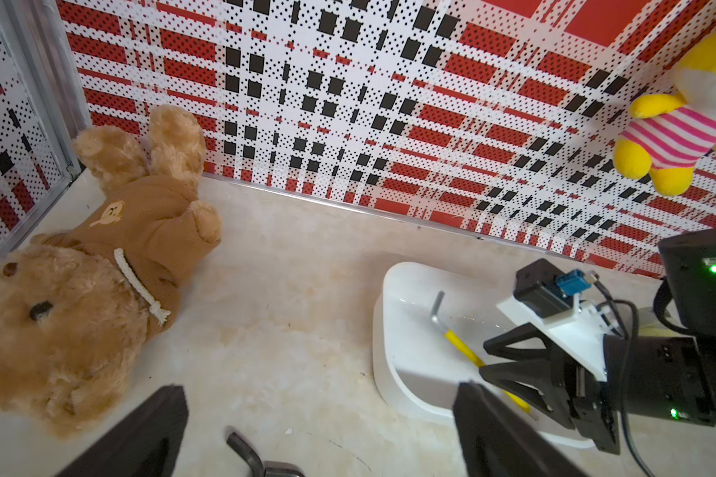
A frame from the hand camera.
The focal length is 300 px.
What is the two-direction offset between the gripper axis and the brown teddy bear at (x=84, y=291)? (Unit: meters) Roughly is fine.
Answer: Move 0.18m to the left and 0.06m down.
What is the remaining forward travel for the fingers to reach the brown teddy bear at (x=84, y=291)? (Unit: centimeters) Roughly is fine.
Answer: Approx. 13cm.
